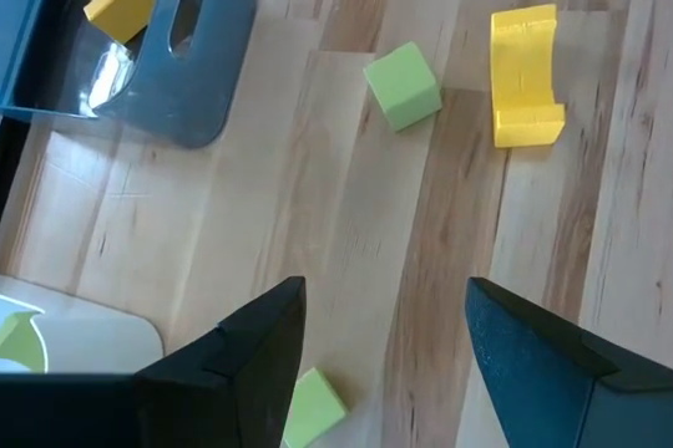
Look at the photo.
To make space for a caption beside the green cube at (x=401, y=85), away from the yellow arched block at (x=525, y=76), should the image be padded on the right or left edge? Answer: Left.
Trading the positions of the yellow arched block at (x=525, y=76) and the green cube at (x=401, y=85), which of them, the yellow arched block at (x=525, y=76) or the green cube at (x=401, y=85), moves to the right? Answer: The green cube.
